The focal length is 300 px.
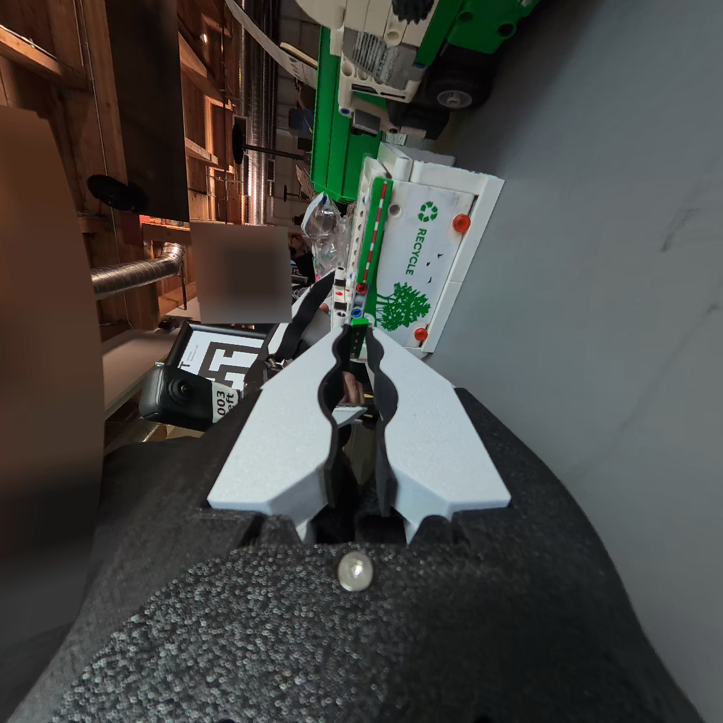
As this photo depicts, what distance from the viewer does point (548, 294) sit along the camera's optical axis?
0.10 meters

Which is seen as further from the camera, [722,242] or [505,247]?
[505,247]

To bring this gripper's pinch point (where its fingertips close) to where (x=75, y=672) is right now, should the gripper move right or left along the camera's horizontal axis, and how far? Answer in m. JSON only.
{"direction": "left", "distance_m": 0.039}

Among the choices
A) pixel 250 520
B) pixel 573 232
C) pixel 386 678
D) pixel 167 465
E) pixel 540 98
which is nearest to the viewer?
pixel 386 678

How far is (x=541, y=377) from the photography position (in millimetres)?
101

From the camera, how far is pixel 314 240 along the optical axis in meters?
0.64

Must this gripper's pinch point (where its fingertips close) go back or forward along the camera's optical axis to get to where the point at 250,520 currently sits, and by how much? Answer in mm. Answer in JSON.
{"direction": "back", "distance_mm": 91}

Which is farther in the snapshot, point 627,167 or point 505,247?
point 505,247

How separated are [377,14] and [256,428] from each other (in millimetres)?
157

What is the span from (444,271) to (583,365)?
0.09 m

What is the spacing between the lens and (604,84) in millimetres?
87

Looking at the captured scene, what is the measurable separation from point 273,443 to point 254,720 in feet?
0.15

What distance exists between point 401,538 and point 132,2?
4.85 metres

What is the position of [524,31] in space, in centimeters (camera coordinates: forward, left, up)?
(12.7, -6.8, 13.8)

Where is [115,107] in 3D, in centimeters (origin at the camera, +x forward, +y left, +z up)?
(307.0, 249.1, 257.1)

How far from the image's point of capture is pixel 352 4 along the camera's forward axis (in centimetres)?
11.3

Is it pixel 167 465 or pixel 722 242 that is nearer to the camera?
pixel 722 242

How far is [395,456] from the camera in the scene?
7.3cm

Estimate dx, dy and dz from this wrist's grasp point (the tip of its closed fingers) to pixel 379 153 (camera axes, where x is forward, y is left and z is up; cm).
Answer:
(0.5, -1.0, 9.3)

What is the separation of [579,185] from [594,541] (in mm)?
98

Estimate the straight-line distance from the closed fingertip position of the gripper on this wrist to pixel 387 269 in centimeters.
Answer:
3.4

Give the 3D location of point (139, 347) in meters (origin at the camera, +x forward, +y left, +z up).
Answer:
(3.484, 2.550, 0.158)

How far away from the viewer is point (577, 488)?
85 mm

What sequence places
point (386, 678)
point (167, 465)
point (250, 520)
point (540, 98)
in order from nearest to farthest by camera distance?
point (386, 678) < point (250, 520) < point (540, 98) < point (167, 465)

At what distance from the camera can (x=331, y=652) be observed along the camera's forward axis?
41 mm

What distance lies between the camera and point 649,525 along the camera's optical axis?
2.61 inches

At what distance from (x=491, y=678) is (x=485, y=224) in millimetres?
153
